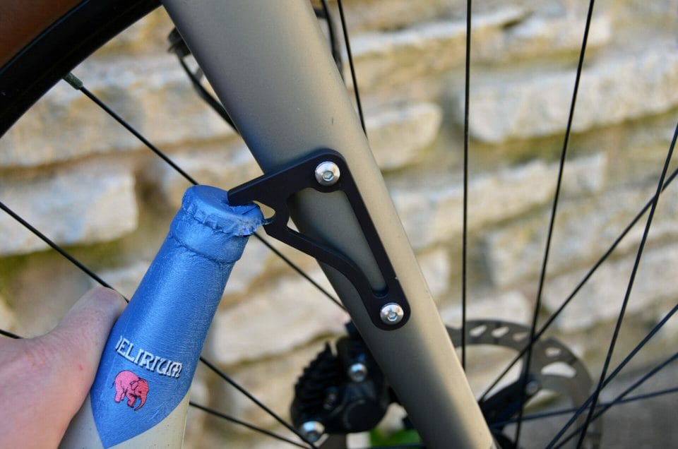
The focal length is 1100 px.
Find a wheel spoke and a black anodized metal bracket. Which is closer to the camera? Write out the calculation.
Wheel spoke: at (186, 175), depth: about 54.4 cm
Black anodized metal bracket: at (324, 253), depth: about 44.6 cm
Depths: 44.6 < 54.4
Answer: black anodized metal bracket
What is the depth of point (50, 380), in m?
0.427
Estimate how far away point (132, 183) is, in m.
0.770
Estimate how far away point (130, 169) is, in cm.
77.4
